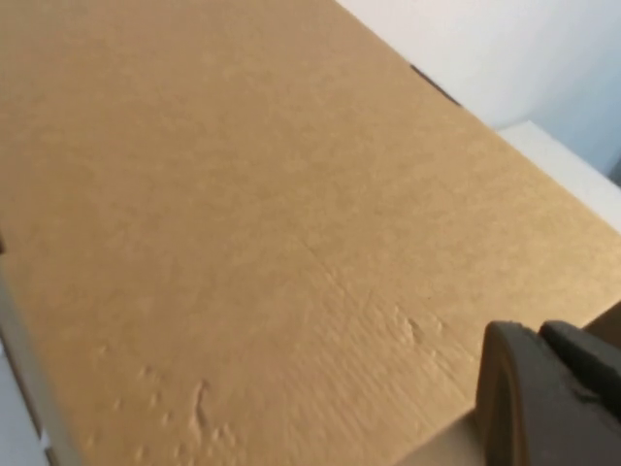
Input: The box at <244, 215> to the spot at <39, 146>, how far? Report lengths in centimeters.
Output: Roughly 10.1 centimeters
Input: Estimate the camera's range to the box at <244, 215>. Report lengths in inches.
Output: Roughly 10.3 inches
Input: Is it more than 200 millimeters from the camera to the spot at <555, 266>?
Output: Yep
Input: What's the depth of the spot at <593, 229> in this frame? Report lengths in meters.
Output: Roughly 0.297 meters
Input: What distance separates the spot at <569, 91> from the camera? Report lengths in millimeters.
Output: Roughly 952 millimeters
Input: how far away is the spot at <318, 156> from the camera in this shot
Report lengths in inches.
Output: Roughly 11.7 inches
